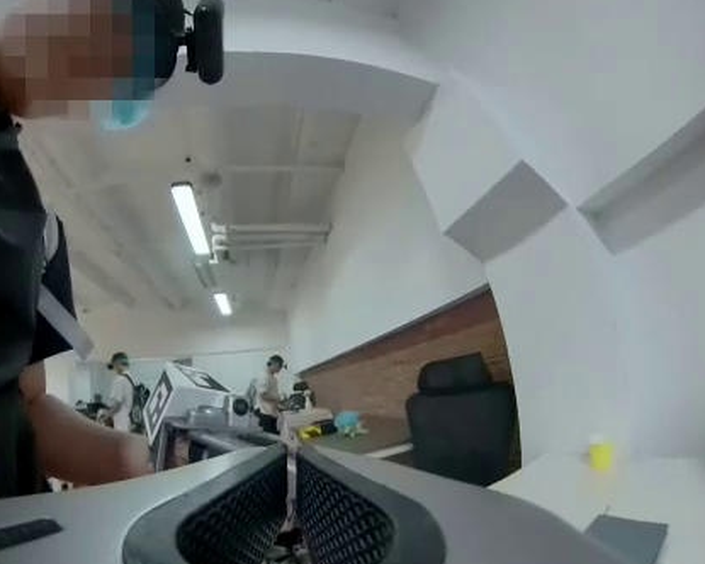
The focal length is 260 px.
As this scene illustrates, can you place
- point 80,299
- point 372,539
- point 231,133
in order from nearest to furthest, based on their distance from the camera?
point 372,539 < point 231,133 < point 80,299

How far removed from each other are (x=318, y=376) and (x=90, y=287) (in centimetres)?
407.3

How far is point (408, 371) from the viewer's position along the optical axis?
1.693 m

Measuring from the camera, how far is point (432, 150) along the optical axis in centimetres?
96.7

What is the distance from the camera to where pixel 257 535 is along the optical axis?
64mm

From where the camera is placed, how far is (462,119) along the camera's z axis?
0.810 meters

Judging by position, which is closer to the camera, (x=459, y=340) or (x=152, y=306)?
(x=459, y=340)

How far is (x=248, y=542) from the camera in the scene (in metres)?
0.059

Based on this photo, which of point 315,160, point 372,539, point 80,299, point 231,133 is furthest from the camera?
point 80,299

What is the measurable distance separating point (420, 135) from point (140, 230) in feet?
10.210

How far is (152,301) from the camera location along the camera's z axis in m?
3.719

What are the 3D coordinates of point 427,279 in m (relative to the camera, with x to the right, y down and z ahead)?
(0.387, -0.017, 1.351)

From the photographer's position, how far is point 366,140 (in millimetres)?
1868

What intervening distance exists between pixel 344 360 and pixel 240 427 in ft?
8.708

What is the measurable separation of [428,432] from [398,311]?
0.740m

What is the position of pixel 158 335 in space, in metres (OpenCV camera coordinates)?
(-3.433, 0.890, 3.634)

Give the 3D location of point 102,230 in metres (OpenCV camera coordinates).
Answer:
(-2.876, -0.751, 2.129)

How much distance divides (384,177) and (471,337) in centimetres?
110.5

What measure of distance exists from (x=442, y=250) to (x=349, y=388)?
1.936m

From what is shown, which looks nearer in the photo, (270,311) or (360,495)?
(360,495)

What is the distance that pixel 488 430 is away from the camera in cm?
89.2

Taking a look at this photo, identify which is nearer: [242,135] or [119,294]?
[242,135]

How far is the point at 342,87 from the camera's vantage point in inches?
35.10
